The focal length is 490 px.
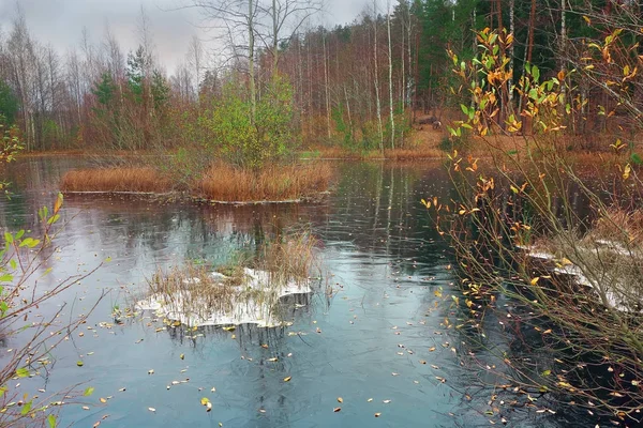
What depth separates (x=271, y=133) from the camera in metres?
17.4

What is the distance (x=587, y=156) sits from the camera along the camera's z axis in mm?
25062

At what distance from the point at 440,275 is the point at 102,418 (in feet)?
20.0

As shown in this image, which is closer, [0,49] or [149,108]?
[149,108]

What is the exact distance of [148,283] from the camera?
25.4ft

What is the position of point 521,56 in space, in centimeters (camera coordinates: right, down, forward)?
(1469, -1162, 3594)

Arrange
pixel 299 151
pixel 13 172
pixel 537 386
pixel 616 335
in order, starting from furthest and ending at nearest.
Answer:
pixel 13 172 → pixel 299 151 → pixel 537 386 → pixel 616 335

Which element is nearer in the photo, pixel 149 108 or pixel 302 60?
pixel 149 108

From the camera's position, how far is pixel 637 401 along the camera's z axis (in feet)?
15.9

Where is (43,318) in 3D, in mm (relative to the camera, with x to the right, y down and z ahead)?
(-3976, 1494, 6988)

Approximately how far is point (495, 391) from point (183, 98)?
61.9 feet

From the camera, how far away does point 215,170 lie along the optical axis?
17.5 meters

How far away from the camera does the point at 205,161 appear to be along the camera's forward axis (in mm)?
18266

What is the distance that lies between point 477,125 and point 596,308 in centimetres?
448

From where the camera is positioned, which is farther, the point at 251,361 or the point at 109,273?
the point at 109,273

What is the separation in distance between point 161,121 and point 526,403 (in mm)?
19380

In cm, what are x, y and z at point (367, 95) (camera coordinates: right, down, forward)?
(386, -1004, 4144)

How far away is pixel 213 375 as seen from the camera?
550 centimetres

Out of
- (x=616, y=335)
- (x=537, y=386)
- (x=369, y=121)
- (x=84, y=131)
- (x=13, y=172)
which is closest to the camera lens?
(x=616, y=335)

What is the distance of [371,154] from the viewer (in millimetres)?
36438

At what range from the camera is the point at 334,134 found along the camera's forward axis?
4209 cm

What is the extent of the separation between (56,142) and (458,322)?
185ft

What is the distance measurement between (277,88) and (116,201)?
7443 millimetres
